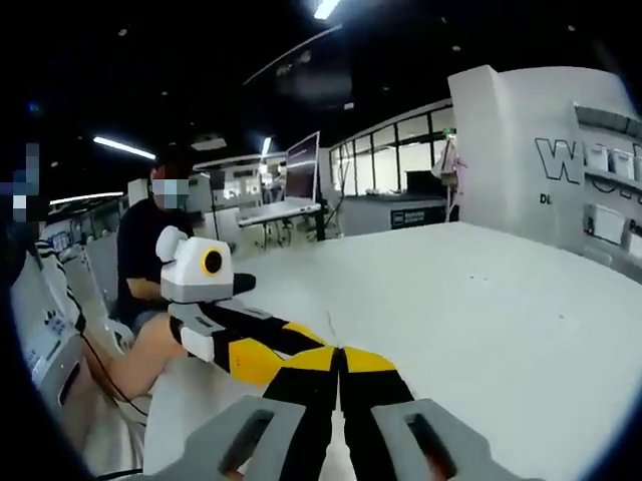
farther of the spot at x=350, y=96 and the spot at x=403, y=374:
The spot at x=350, y=96.
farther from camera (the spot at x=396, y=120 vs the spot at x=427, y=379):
The spot at x=396, y=120.
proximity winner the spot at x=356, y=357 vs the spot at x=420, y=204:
The spot at x=356, y=357.
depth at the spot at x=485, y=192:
83.5 inches.
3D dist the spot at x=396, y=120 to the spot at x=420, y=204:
107.1 inches.
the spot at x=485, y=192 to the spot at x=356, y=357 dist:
113.8 inches.
